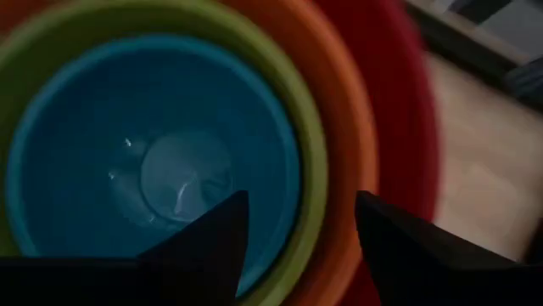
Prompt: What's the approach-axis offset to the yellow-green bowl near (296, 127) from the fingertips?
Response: ~0.045 metres.

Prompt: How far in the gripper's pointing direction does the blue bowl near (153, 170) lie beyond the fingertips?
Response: ~0.080 metres.

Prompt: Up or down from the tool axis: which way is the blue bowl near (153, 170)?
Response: Down.

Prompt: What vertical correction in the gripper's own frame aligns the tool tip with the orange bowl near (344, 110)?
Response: Up by 0.028 metres.

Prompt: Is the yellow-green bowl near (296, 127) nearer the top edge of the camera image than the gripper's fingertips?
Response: Yes.

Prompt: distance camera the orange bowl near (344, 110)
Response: ~0.132 metres.

